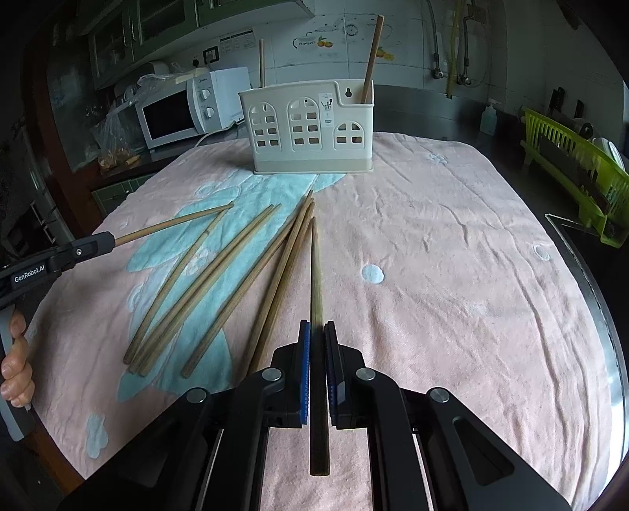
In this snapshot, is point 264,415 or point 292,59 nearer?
point 264,415

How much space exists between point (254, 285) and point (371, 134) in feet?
0.88

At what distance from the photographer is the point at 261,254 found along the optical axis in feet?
0.77

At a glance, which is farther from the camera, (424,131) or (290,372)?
(424,131)

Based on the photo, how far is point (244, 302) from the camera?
0.20 m

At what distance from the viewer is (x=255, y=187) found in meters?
0.34

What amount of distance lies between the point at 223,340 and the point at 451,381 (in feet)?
0.55

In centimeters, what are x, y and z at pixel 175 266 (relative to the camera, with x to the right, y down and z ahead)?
(-15.1, -0.1, 23.5)

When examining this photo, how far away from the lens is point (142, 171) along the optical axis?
70.8cm

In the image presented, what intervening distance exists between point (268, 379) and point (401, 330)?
12.2cm

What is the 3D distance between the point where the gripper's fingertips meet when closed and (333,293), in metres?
0.07

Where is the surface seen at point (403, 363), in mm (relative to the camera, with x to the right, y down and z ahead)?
(61, 64, 146)

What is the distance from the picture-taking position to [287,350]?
9.3 cm

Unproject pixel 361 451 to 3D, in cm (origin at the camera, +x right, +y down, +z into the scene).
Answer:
(2.8, 10.8, 10.9)

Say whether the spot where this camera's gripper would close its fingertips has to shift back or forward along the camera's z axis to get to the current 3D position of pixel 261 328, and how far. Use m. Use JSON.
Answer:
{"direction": "forward", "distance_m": 0.045}

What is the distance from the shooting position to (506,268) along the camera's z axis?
0.19 meters

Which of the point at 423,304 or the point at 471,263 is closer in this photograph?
the point at 423,304

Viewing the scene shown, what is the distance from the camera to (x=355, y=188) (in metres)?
0.31

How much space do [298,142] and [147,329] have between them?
30.9 centimetres

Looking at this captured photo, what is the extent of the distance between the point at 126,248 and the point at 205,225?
0.13 m

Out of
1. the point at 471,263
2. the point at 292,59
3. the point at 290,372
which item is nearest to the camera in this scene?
the point at 290,372

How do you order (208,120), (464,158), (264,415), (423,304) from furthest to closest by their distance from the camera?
(208,120)
(464,158)
(423,304)
(264,415)

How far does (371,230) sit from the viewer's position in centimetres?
24.5

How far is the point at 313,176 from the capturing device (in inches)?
13.56

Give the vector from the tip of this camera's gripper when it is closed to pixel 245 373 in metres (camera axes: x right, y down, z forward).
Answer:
(-0.049, 0.037, 0.023)

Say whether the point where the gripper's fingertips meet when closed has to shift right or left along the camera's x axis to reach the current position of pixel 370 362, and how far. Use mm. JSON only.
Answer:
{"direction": "right", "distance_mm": 37}

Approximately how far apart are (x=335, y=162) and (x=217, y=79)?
0.68 m
